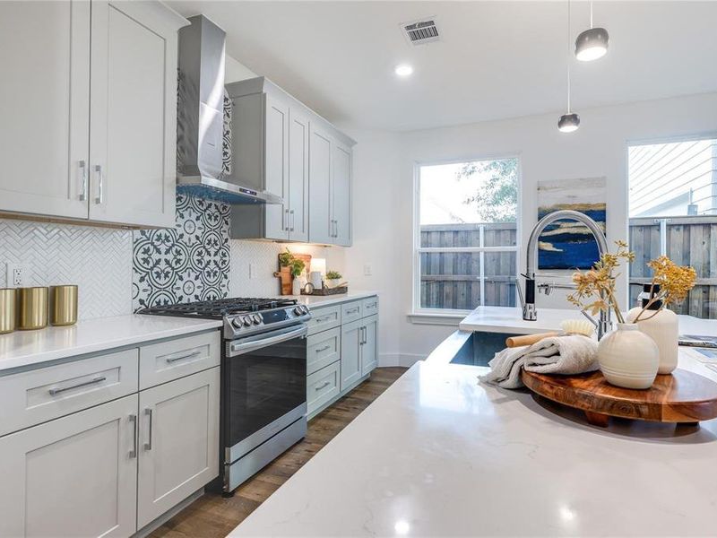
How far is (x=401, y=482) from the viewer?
56 centimetres

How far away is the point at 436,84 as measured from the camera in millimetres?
3351

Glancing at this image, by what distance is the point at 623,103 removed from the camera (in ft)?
12.3

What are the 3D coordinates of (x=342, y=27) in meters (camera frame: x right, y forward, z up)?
(-0.10, 2.54, 1.56)

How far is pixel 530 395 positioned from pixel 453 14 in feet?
7.74

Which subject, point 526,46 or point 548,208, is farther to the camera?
point 548,208

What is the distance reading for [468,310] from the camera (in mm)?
4425

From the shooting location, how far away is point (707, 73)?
317 cm

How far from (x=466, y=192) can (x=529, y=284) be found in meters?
2.60

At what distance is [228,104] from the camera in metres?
2.92

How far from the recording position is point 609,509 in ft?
1.65

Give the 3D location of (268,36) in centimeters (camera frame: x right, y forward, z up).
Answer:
(-60, 264, 156)

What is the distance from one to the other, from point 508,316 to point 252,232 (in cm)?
186

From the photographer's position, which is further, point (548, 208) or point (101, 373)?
point (548, 208)

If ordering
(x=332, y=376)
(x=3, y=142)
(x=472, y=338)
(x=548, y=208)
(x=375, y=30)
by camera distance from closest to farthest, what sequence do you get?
(x=3, y=142) < (x=472, y=338) < (x=375, y=30) < (x=332, y=376) < (x=548, y=208)

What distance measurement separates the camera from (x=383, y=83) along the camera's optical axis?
3345mm

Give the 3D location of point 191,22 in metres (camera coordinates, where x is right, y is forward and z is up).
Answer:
(-1.00, 2.37, 1.48)

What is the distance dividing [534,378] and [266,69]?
10.1 feet

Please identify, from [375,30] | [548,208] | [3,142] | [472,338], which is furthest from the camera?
[548,208]

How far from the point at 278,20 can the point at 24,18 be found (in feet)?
4.52

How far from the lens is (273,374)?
2.33 m

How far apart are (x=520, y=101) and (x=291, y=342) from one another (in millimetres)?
3079

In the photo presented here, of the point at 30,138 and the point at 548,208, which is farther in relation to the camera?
the point at 548,208
